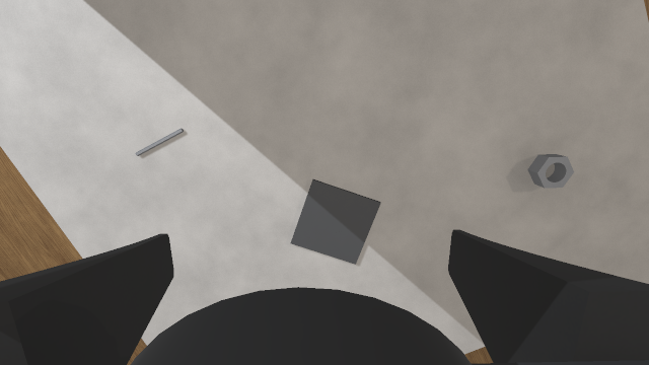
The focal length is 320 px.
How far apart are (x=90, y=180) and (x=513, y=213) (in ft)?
1.217

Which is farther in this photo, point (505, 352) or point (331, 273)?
point (331, 273)

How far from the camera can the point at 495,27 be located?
0.814 feet

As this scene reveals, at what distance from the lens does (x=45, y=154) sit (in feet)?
0.901

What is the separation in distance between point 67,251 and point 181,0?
109.7cm

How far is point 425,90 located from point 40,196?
343mm

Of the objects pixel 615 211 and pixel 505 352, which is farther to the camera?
pixel 615 211

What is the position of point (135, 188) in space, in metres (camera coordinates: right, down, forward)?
(-0.165, 0.005, 0.281)

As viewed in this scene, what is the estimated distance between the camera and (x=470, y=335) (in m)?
0.316

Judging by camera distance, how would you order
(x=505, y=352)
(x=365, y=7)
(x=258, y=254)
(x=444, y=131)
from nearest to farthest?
(x=505, y=352)
(x=365, y=7)
(x=444, y=131)
(x=258, y=254)

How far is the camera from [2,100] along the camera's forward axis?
26.4 centimetres

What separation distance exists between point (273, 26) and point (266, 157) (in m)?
0.103

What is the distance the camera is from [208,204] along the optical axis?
28.5 cm

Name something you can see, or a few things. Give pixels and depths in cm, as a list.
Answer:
- tile (335, 221): 28.5 cm
- nut (557, 174): 27.1 cm

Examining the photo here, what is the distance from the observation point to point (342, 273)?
0.986 ft

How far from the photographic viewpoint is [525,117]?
26.4 cm

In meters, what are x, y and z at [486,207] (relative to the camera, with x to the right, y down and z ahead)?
(0.142, 0.022, 0.284)

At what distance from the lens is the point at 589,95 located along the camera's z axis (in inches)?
10.24
